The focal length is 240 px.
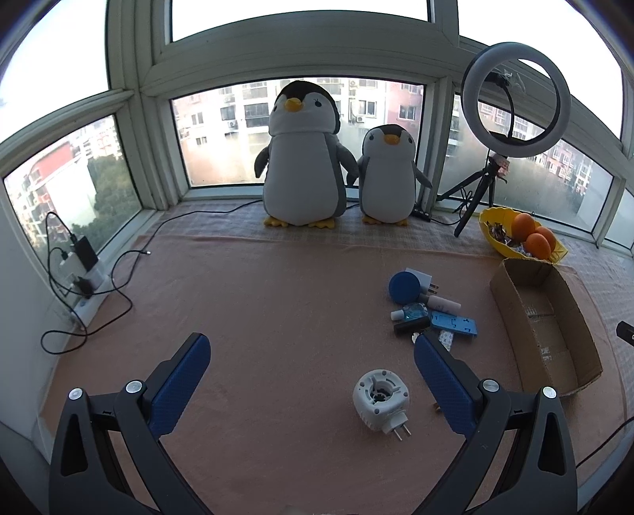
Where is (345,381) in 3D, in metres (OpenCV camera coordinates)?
(0.040, 0.141, 0.268)

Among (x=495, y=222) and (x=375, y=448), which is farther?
(x=495, y=222)

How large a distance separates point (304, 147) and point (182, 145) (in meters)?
0.399

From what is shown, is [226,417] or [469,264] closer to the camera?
[226,417]

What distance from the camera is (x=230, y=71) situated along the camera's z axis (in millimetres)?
375

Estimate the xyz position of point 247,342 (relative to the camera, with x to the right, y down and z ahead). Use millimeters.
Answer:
(-88, 107, 309)

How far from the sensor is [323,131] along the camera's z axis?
1.337 feet

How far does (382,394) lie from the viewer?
219 mm

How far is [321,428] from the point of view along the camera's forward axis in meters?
0.225

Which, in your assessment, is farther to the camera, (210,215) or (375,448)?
(210,215)

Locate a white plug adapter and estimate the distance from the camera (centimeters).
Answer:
(381,400), 21.0 centimeters

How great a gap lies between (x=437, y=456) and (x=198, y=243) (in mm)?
546

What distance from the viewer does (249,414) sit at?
9.31 inches

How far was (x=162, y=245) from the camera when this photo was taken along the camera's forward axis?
48.0 cm

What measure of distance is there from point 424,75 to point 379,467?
640 millimetres

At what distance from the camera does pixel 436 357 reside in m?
0.084

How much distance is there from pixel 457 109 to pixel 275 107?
1.350 ft

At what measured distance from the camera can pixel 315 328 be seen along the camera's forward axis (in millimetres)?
327
